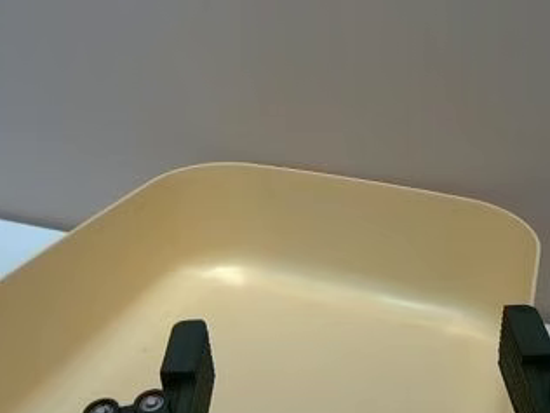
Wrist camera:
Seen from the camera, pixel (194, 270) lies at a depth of 487 mm.
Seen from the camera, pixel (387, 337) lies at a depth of 429 mm.
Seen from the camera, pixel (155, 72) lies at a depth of 476 mm.
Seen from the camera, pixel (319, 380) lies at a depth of 397 mm.
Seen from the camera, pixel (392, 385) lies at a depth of 390 mm.
